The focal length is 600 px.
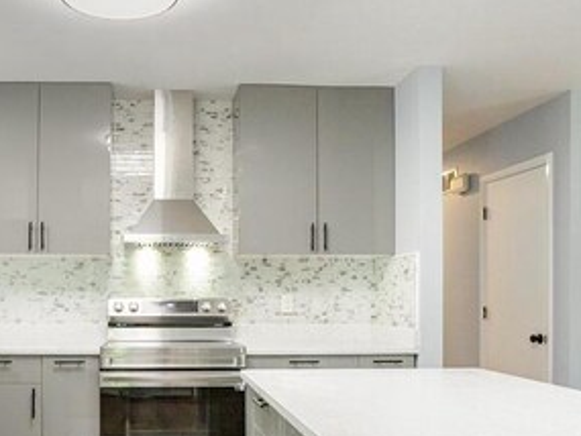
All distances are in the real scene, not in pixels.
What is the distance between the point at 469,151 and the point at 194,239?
297cm

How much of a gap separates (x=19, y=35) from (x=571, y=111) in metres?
3.38

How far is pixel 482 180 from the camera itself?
535 centimetres

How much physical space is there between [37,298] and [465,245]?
3655mm

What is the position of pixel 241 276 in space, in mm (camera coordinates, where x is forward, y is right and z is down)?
(3950, -336, 387)

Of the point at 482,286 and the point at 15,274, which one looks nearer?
the point at 15,274

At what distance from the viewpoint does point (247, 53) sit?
10.9 ft

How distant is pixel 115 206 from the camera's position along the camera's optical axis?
12.4 ft

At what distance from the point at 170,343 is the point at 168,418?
433 mm

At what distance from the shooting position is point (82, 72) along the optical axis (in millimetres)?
3412

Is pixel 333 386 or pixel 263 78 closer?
pixel 333 386

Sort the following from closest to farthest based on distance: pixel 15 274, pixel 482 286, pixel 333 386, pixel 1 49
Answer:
pixel 333 386, pixel 1 49, pixel 15 274, pixel 482 286

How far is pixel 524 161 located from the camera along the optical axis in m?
4.77

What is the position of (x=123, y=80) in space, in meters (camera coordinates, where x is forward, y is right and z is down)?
(3.58, -1.01, -0.81)

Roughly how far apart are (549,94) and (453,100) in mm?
578

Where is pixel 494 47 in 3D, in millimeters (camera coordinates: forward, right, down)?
(3523, 1005, -850)

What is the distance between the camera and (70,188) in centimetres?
349

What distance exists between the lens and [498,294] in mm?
5002

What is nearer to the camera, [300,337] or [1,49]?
[1,49]

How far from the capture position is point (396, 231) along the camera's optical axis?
3.92 metres

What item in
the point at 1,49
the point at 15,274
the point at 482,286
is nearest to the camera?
the point at 1,49

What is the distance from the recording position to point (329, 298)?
161 inches

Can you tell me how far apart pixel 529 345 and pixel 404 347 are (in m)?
1.41
